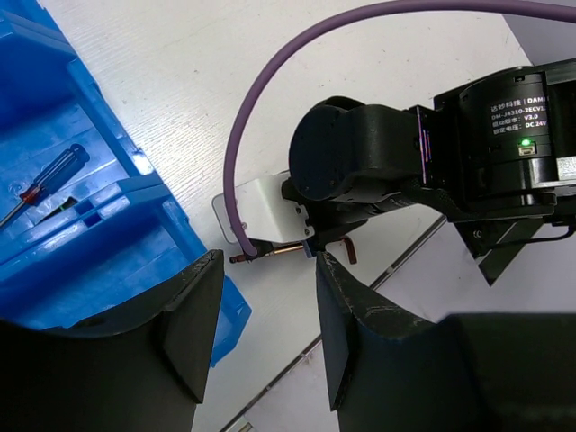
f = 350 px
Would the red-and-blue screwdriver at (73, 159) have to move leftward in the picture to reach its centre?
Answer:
no
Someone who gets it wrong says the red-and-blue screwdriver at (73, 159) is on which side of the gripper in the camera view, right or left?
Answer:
right
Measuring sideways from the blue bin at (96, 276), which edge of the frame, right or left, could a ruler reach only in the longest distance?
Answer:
right
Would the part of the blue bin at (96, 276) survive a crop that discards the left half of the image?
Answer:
no
